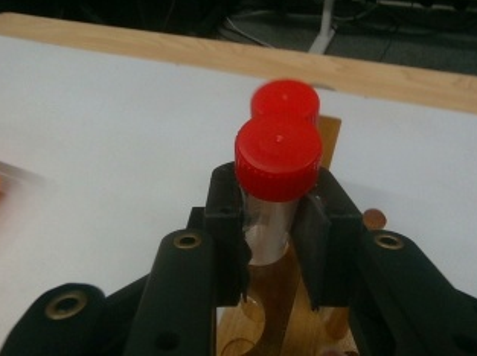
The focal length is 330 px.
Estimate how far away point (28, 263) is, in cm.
21.4
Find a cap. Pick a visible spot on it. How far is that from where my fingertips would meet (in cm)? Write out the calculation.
Where the fingertips would meet: at (261, 192), depth ≈ 11.2 cm
Cap: at (278, 146), depth ≈ 6.6 cm
Forward = object depth - fingertip depth = 6.6 - 11.2 = -4.6 cm
Right of the fingertips ≈ 0.0 cm
Down from the fingertips ≈ -1.2 cm
Total distance = sqrt(forward^2 + right^2 + down^2) = sqrt((-4.6)^2 + 0.0^2 + (-1.2)^2) = 4.8 cm
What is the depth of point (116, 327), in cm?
6.0
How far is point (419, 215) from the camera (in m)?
0.219
